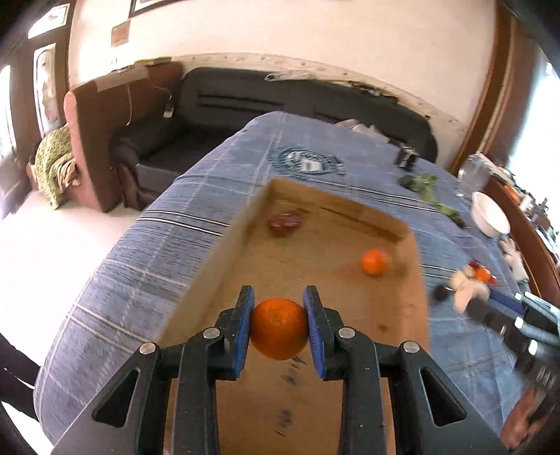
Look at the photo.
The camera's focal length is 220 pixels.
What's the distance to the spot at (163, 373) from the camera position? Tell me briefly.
The spot at (163, 373) appears at a camera distance of 5.9 centimetres.
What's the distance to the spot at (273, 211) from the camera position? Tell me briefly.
The spot at (273, 211) appears at a camera distance of 27.3 centimetres.
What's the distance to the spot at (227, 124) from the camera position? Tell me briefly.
The spot at (227, 124) appears at a camera distance of 125.5 centimetres.
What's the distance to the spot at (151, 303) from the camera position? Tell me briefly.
The spot at (151, 303) appears at a camera distance of 16.2 centimetres.
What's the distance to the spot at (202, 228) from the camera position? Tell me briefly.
The spot at (202, 228) appears at a camera distance of 23.5 centimetres.
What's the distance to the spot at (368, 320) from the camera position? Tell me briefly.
The spot at (368, 320) appears at a camera distance of 18.9 centimetres.
